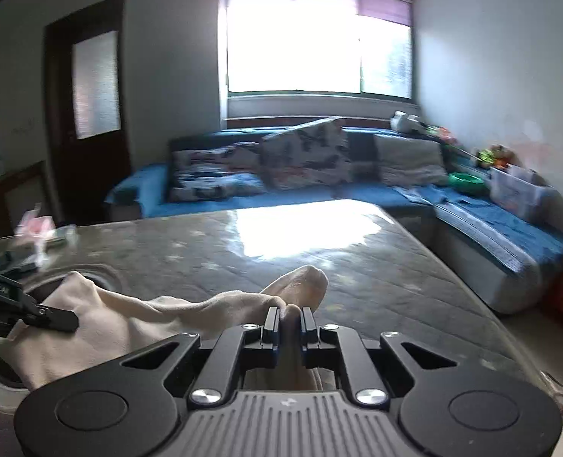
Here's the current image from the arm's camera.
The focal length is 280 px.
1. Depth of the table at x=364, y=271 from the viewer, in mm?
Around 378 mm.
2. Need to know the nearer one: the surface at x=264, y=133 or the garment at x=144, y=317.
The garment at x=144, y=317 is closer to the camera.
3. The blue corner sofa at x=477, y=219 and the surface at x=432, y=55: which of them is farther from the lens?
That would be the surface at x=432, y=55.
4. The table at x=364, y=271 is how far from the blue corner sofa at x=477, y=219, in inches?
roughly 53.1 in
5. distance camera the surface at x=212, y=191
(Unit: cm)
About 167.9 cm from the camera.
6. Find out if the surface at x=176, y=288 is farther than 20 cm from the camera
Yes
